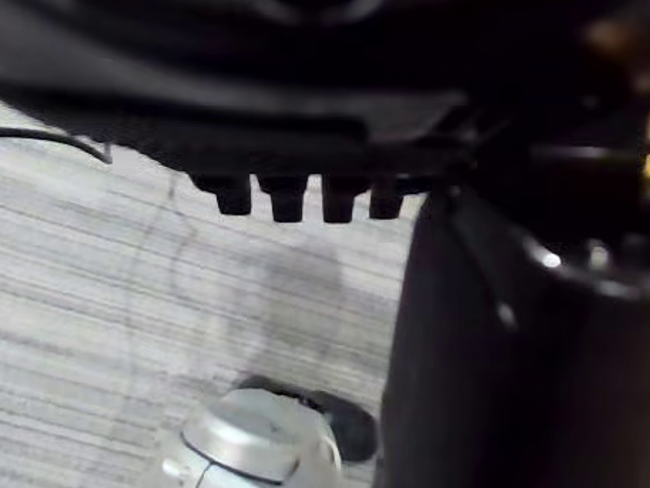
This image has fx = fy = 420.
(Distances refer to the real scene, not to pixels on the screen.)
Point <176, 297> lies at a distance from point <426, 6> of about 0.53 m.
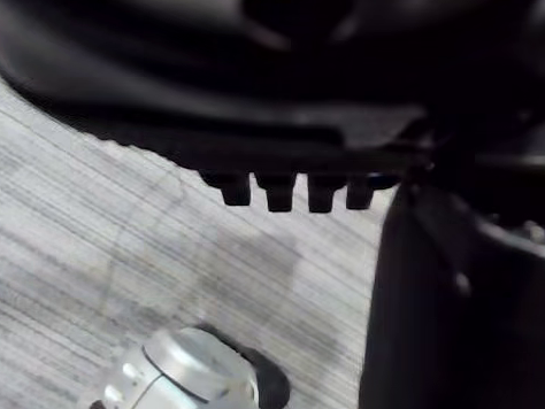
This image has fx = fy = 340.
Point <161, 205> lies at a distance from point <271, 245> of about 0.18 m.
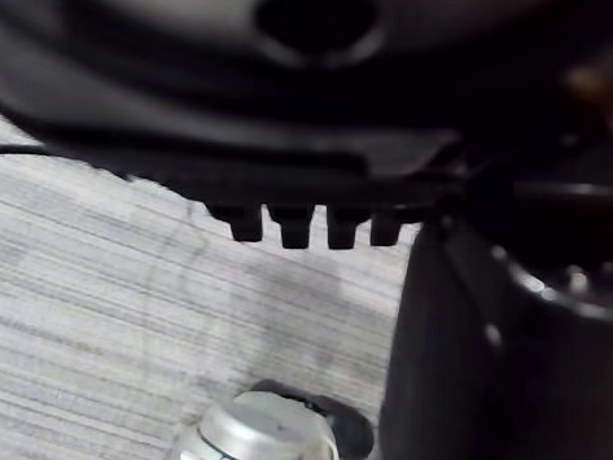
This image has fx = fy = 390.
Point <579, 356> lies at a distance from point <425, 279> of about 0.02 m.
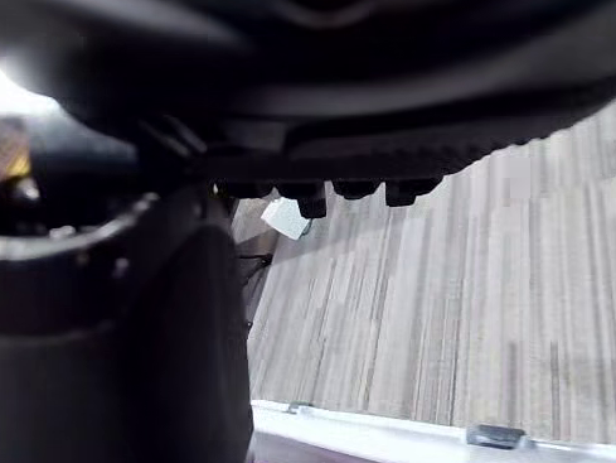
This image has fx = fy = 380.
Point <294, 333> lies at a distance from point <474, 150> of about 1.27 m.
